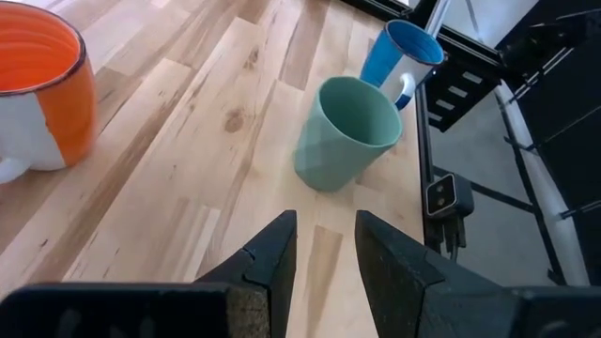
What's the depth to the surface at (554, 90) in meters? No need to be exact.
2.27 metres
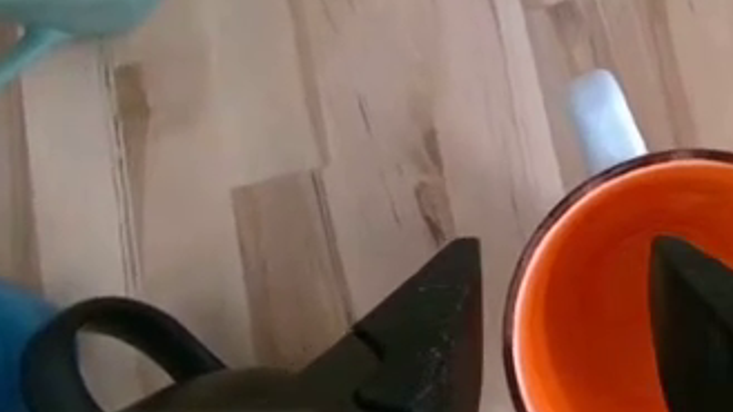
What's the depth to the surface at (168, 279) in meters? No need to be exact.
0.32 metres
